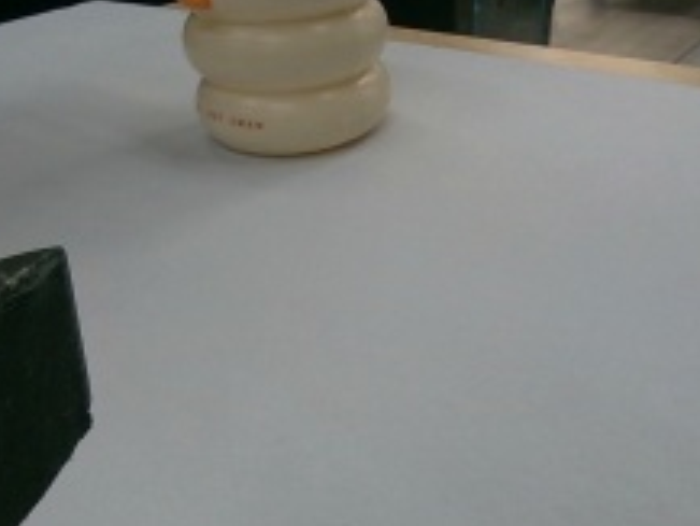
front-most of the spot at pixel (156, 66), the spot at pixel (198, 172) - the spot at pixel (198, 172)
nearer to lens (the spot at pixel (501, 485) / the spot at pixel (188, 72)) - the spot at pixel (501, 485)
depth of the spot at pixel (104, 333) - 24.3 cm
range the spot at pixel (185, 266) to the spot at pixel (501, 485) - 15.4 cm
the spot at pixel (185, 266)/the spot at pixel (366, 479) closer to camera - the spot at pixel (366, 479)
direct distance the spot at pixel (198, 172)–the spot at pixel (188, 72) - 17.2 cm
